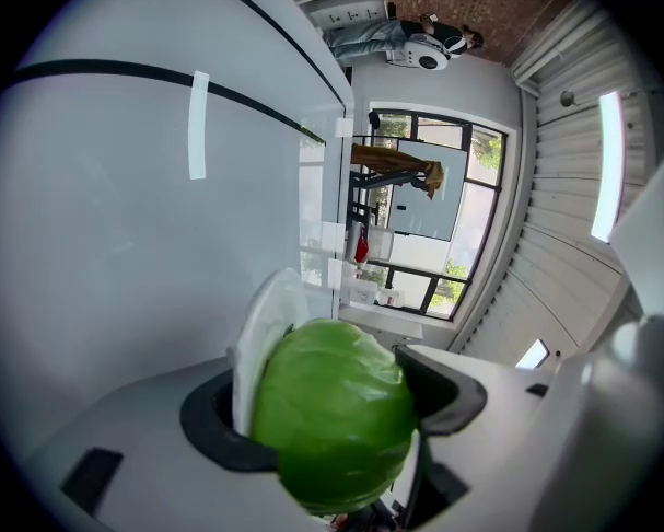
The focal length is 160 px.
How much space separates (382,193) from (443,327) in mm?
2778

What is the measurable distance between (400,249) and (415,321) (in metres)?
1.45

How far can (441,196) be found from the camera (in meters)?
1.76

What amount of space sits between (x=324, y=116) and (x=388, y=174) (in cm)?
106.4

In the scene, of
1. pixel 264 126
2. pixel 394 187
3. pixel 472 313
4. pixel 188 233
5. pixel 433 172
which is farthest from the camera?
pixel 472 313

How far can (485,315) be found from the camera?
7.275 ft

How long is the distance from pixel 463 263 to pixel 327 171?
3.30 meters

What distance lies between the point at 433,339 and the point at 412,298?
1016mm

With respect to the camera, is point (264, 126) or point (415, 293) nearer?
point (264, 126)

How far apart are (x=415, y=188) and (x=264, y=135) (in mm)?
2236

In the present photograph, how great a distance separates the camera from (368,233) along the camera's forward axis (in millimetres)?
1192

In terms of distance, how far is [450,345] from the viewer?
2.84 meters

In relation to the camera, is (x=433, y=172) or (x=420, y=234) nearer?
(x=433, y=172)

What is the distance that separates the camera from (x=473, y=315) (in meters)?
2.35

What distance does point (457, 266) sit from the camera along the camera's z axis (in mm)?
2563

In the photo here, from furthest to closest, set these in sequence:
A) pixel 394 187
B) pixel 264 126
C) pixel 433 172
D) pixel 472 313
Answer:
pixel 472 313
pixel 394 187
pixel 433 172
pixel 264 126

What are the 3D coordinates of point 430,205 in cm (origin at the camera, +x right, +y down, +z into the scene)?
(124.2, -77.6, 185.3)

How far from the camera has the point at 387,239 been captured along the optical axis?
212.9 centimetres

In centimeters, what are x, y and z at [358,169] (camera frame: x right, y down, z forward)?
(38.6, -144.1, 224.9)

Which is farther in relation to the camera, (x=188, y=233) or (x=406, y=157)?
(x=406, y=157)

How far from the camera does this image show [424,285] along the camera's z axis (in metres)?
2.89

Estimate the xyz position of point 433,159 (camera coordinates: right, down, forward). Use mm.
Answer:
(1225, -1302, 1622)

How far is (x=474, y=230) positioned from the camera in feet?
7.38
